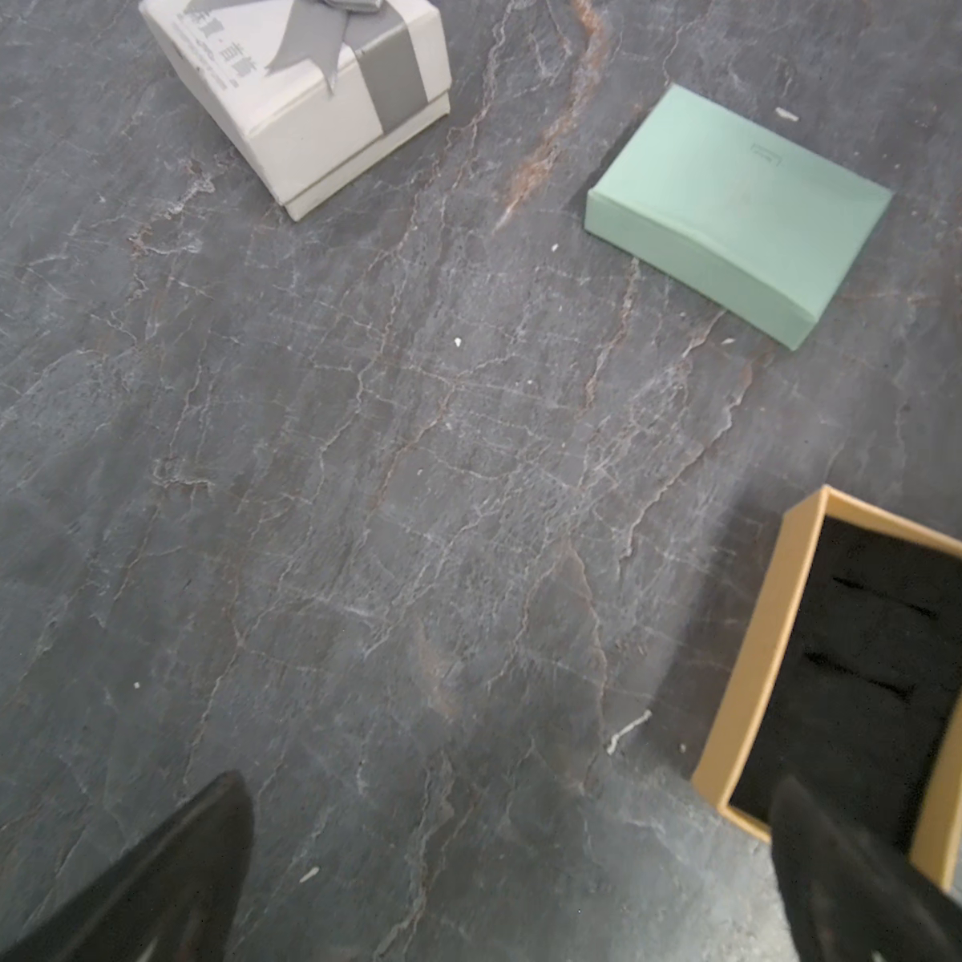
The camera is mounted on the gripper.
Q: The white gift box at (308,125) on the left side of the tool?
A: yes
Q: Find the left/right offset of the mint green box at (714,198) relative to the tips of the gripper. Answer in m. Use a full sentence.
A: Seen from the wrist camera, the mint green box at (714,198) is offset from the fingertips by 0.063 metres right.
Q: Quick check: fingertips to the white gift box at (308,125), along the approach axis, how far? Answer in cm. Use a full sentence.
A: The approach depth from the fingertips to the white gift box at (308,125) is about 14.1 centimetres.
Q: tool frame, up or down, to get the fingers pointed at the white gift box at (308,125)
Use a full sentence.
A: To aim directly at the white gift box at (308,125), the end effector must shift, in its own frame, up.
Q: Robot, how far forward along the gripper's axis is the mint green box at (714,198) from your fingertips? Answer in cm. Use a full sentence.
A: The gripper's remaining advance to be level with the mint green box at (714,198) is 12.8 centimetres.
